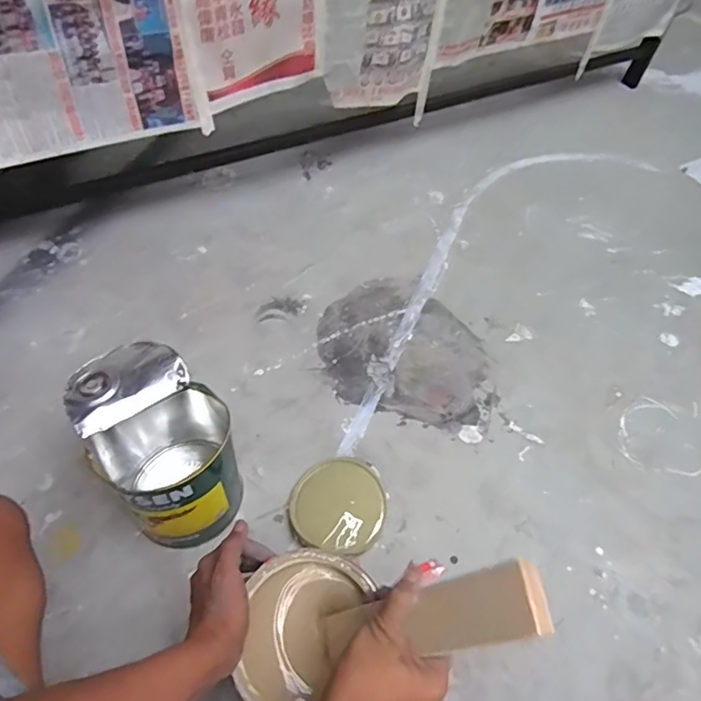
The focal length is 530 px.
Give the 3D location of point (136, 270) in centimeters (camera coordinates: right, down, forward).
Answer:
(-43.4, -16.3, 106.4)

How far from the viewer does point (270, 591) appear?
0.564 m

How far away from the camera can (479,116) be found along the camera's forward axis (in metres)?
1.458

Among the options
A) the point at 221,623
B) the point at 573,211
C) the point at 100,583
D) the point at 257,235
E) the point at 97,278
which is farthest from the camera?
the point at 573,211

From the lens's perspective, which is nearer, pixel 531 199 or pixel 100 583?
pixel 100 583

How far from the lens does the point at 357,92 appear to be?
3.772 ft

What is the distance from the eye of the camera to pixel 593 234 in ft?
4.091

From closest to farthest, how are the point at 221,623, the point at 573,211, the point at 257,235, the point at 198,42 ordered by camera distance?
the point at 221,623, the point at 198,42, the point at 257,235, the point at 573,211

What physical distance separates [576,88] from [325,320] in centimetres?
111.7

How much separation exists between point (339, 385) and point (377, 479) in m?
0.195

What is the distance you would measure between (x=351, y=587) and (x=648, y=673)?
0.471m

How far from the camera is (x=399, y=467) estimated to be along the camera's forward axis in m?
0.864

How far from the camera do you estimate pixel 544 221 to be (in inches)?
49.63

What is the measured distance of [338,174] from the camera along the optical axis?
1.322 meters

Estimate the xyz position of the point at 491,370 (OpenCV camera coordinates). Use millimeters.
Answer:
(266, 38, 999)

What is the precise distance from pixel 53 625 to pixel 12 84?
0.801m

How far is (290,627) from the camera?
21.80 inches

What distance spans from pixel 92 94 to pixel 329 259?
1.708ft

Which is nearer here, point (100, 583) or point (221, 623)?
point (221, 623)

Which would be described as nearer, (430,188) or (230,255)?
(230,255)

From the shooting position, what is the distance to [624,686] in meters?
0.715

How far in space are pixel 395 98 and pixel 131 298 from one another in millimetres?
734

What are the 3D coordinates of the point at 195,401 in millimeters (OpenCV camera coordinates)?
(-232, 76, 784)
